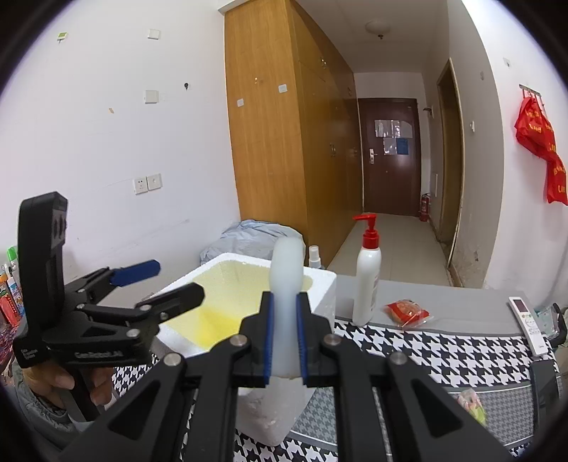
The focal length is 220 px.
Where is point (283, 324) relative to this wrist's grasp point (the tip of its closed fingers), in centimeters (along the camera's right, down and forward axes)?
(-0.2, 0.8, -1.7)

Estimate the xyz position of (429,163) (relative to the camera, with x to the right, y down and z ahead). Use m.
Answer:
(2.386, -1.293, 2.829)

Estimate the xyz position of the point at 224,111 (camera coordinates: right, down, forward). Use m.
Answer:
(-0.458, -0.991, 1.401)

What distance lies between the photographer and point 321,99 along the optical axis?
61.24 inches

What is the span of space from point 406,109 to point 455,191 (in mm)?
1748

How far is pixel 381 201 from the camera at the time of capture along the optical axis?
11.446 ft

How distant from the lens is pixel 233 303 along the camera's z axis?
322 millimetres

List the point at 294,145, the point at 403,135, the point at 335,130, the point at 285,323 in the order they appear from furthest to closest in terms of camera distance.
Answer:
the point at 403,135 → the point at 335,130 → the point at 294,145 → the point at 285,323

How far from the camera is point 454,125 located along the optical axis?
5.285 ft

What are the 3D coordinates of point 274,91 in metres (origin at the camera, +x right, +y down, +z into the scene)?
(-0.069, -1.021, 1.223)

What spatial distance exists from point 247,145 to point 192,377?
1.627 metres

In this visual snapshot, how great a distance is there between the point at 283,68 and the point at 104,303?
1787mm

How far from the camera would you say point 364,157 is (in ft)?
10.997

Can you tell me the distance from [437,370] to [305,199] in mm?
1310

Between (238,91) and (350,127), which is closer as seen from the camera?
(238,91)

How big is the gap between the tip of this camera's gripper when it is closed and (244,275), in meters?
0.185

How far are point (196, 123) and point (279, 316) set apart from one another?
4.905ft

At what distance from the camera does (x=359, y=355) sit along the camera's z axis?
67 mm

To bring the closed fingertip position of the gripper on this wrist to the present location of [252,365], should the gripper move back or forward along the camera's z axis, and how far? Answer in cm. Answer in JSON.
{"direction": "back", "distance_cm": 6.1}

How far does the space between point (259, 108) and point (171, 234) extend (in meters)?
1.032

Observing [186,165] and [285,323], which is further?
[186,165]

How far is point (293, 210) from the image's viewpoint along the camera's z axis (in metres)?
1.516

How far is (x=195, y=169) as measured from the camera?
1.287 m

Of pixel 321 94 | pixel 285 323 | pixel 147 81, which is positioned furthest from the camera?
pixel 321 94

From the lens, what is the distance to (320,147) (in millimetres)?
1602

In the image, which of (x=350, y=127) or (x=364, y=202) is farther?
(x=364, y=202)

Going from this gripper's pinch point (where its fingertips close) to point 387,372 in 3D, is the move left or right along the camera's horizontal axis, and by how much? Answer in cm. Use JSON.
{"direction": "right", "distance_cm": 3.6}
